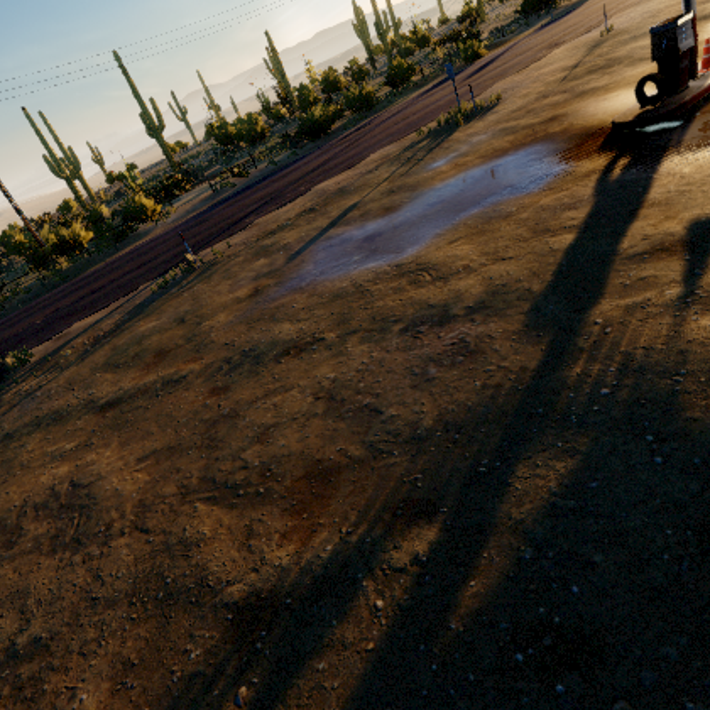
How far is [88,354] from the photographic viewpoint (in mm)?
14155

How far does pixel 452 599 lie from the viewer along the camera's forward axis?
14.5 feet

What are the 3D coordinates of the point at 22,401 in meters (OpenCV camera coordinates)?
(-8.02, 1.15, 13.01)

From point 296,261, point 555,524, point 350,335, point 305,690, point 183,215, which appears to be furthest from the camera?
point 183,215

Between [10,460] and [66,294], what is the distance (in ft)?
43.7

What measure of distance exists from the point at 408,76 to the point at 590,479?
36.2 meters

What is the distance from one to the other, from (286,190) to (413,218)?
10285 mm

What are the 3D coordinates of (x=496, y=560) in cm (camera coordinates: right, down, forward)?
(123, 179, 458)

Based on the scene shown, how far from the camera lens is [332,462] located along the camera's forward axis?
6598 millimetres

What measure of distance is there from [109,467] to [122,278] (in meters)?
13.4

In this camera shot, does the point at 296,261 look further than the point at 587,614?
Yes

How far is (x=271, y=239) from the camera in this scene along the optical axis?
16890 mm

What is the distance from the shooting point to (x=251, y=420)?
818 cm

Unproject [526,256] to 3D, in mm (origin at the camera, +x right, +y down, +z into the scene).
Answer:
(2889, -1635, 9270)

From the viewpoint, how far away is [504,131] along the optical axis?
1730cm

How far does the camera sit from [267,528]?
6.02 meters

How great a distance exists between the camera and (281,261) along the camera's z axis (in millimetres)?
14593

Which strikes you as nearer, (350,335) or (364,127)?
(350,335)

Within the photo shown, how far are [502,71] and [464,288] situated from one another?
21.6 metres

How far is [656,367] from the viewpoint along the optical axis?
18.9ft

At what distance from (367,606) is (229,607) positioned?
60.0 inches

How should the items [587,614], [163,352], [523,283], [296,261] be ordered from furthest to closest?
[296,261] → [163,352] → [523,283] → [587,614]

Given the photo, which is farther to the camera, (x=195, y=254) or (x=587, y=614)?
(x=195, y=254)
